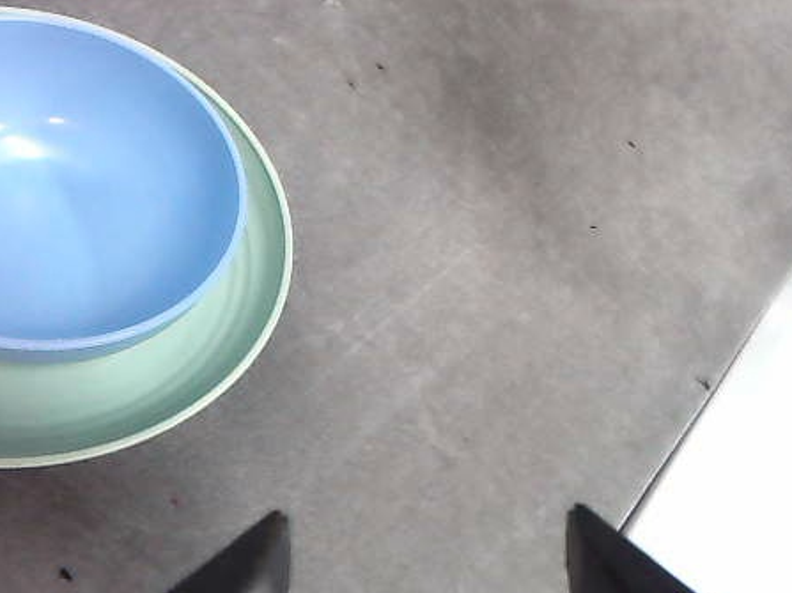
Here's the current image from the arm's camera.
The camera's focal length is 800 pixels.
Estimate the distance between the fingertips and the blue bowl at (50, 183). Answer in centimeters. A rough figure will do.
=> Roughly 24cm.
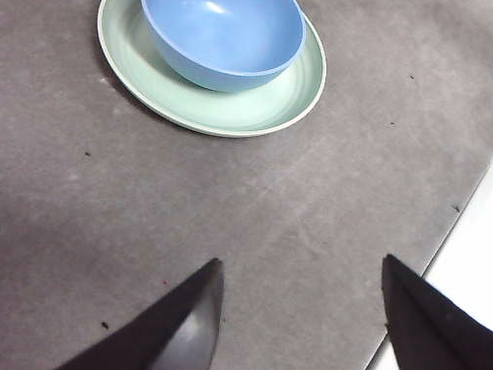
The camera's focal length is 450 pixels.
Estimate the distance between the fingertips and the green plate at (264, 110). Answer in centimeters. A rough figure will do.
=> Roughly 29cm.
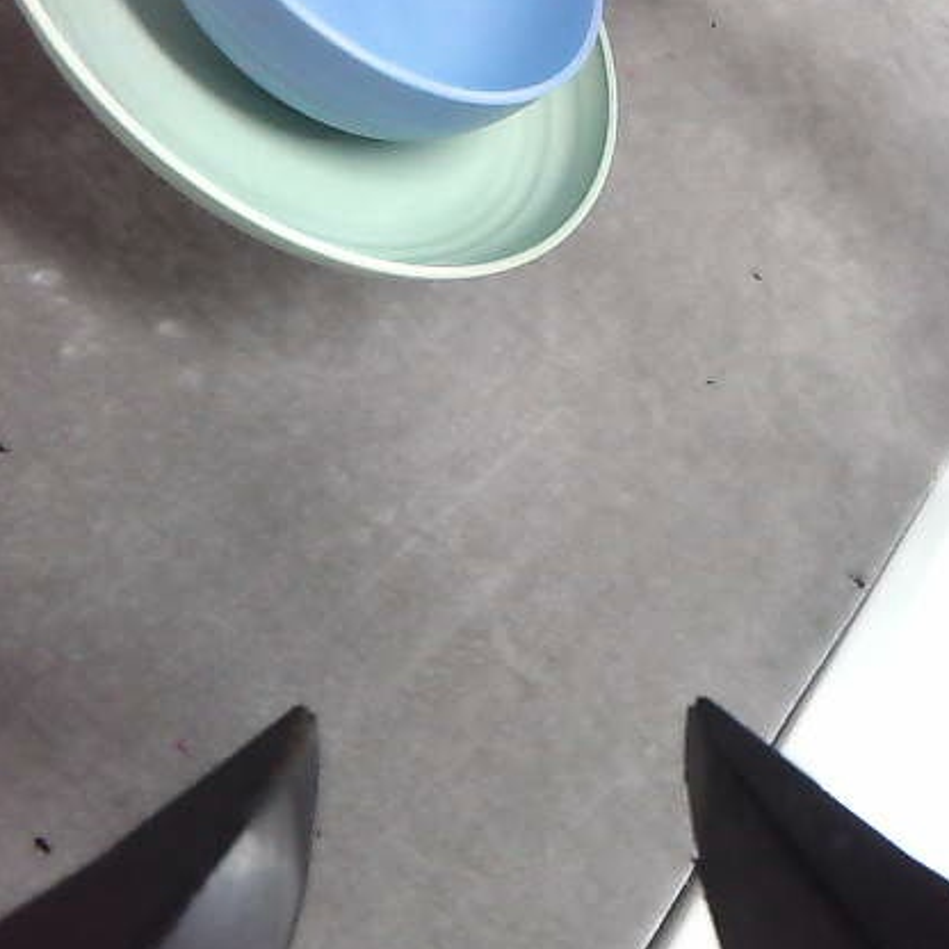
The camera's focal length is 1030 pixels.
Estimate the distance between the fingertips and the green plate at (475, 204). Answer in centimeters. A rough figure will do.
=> Roughly 29cm.
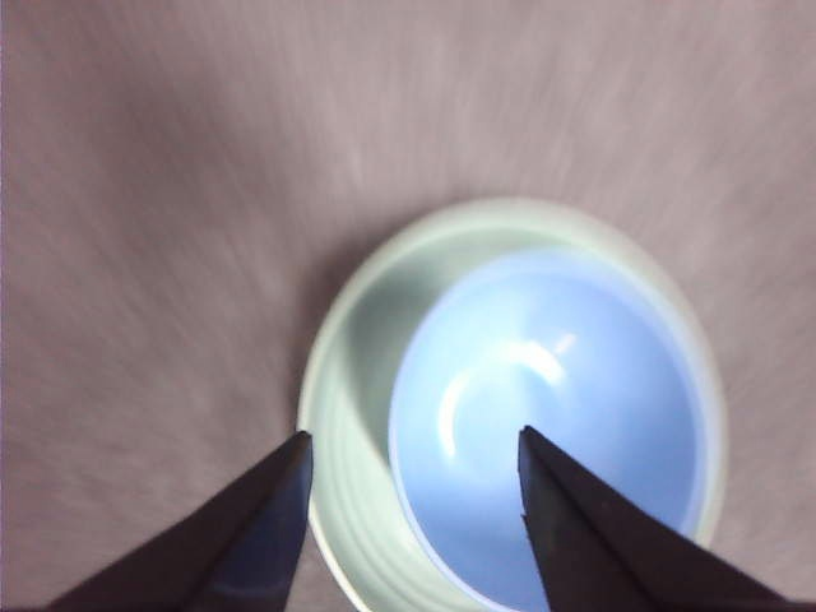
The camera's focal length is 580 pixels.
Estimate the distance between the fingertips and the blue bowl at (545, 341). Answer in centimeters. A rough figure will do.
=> Roughly 18cm.
